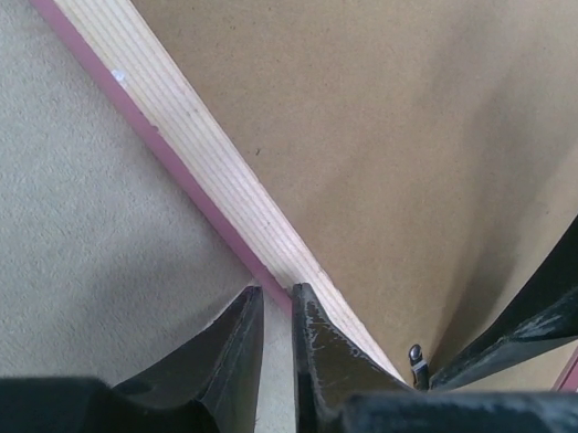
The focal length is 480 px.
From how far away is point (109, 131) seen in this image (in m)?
0.134

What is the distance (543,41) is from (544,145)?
2.03 inches

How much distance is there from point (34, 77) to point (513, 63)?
20.0 centimetres

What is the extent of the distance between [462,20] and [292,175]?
106mm

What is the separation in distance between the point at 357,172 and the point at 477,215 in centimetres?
7.6

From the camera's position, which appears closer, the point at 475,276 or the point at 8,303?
the point at 8,303

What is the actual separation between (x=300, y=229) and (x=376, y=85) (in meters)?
0.062

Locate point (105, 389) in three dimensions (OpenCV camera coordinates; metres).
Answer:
(-0.014, 0.013, 0.036)

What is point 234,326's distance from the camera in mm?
105

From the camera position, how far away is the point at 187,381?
0.248 ft

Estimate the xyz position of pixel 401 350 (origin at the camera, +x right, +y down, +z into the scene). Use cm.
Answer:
(4.8, 5.7, 19.9)

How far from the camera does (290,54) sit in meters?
0.156

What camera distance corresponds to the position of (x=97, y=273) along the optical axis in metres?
0.137

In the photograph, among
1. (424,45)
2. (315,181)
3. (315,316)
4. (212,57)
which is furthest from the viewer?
(424,45)

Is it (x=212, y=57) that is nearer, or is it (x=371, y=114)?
(x=212, y=57)

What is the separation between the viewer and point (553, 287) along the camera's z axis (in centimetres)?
16.0

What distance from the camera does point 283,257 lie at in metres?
0.152

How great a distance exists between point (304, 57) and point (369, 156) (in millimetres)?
44

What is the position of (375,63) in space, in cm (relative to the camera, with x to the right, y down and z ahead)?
(3.2, -5.7, 17.5)

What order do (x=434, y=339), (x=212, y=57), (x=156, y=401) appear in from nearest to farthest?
(x=156, y=401) → (x=212, y=57) → (x=434, y=339)

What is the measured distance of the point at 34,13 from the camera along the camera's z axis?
0.122 meters

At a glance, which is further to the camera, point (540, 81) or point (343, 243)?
point (540, 81)

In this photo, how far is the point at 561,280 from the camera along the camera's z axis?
0.518 feet
